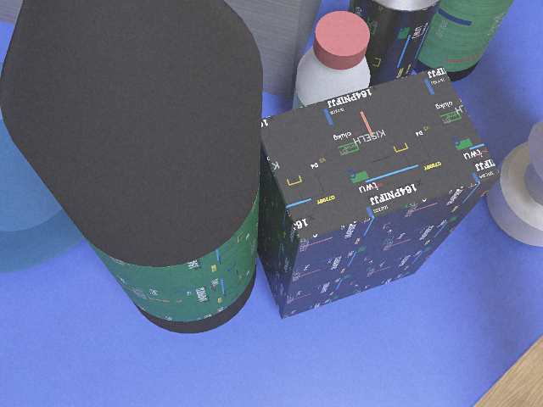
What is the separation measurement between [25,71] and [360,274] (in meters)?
0.24

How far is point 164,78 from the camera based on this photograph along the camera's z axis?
6.91 inches

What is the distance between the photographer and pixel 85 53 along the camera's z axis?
6.52 inches

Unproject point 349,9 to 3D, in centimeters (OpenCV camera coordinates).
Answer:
(4.8, -12.0, 39.1)

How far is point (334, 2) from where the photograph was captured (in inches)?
20.33

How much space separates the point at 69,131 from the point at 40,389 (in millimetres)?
268

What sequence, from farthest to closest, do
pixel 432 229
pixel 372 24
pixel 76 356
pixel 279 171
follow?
pixel 76 356, pixel 372 24, pixel 432 229, pixel 279 171

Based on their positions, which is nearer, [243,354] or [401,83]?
[401,83]

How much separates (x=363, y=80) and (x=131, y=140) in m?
0.22

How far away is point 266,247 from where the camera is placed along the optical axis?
0.38 meters

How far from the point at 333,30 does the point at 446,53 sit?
0.14m

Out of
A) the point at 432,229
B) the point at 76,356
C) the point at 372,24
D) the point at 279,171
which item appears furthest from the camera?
the point at 76,356

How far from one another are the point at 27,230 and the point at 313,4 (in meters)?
0.26

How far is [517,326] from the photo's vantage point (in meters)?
0.42

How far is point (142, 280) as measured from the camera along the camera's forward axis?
292 mm

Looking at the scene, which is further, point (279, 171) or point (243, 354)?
point (243, 354)

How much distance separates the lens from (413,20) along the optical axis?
36.4cm

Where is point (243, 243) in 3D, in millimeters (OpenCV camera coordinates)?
(-14, 19, 301)

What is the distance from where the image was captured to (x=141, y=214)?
0.21 metres

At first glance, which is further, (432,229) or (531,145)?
(531,145)

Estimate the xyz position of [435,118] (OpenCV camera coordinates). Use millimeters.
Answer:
(76, -39, 292)

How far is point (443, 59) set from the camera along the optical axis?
46.5 cm

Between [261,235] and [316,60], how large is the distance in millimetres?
108
